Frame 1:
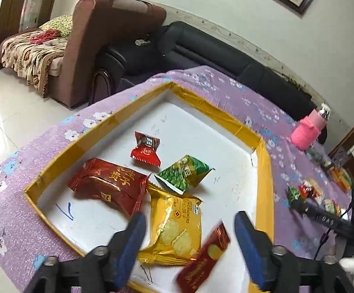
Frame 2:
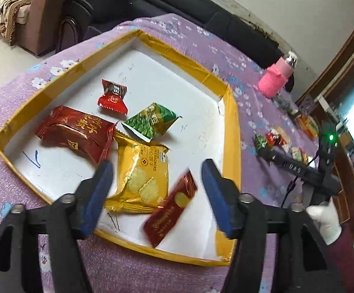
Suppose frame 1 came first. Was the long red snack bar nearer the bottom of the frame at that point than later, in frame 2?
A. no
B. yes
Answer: B. yes
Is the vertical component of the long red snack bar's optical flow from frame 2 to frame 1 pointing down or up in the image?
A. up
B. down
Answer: B. down
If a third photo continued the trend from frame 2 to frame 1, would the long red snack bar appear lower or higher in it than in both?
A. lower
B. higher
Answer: A. lower
